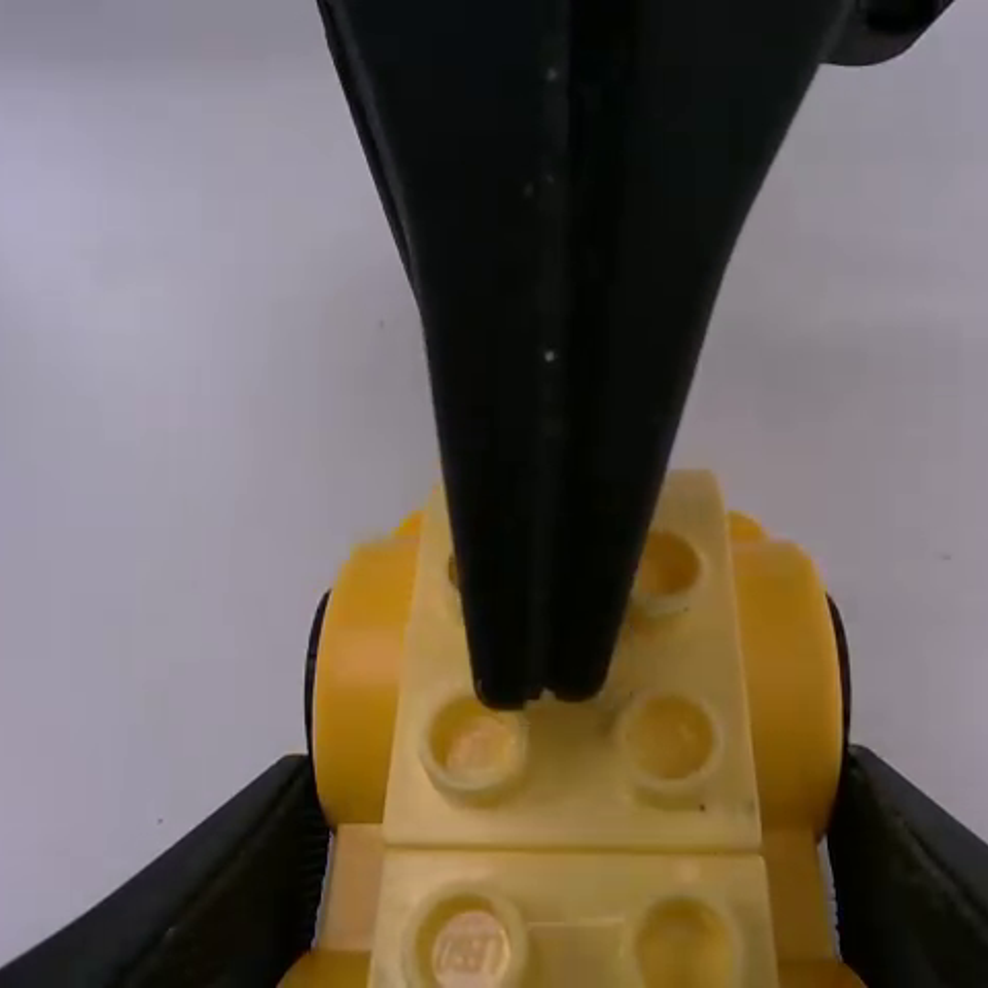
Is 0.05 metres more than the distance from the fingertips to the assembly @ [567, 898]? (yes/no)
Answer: yes
